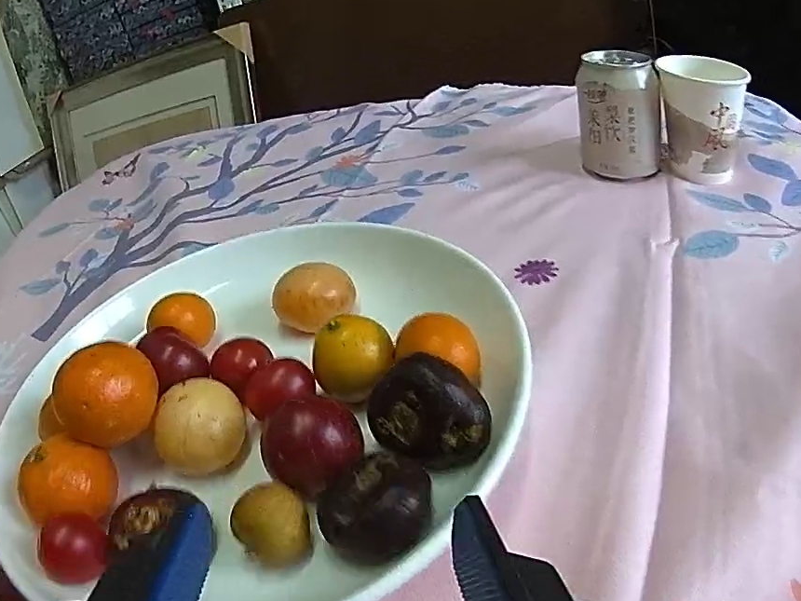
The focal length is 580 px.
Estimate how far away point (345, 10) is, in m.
1.052
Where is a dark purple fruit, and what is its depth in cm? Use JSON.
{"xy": [373, 513], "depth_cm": 18.0}
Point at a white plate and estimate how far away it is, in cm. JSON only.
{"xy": [404, 274], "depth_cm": 29.9}
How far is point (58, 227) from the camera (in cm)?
57.7
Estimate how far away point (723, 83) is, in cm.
28.0
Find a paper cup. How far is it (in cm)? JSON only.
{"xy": [699, 88], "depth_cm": 29.3}
